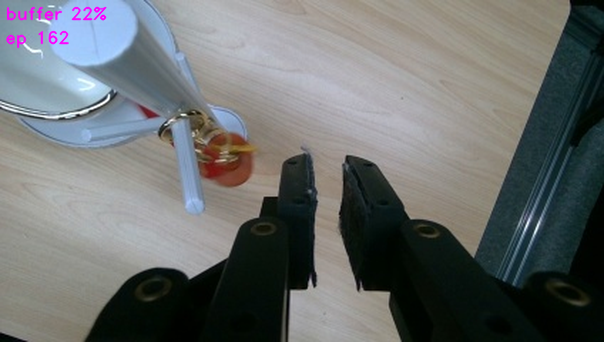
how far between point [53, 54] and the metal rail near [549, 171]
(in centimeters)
Approx. 143.5 centimeters
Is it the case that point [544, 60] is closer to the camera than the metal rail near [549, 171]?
Yes
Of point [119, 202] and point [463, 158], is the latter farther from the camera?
Yes
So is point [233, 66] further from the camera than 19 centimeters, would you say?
Yes
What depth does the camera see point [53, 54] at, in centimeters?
Approx. 29.5 centimeters
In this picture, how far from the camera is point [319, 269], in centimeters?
Approx. 34.2 centimeters
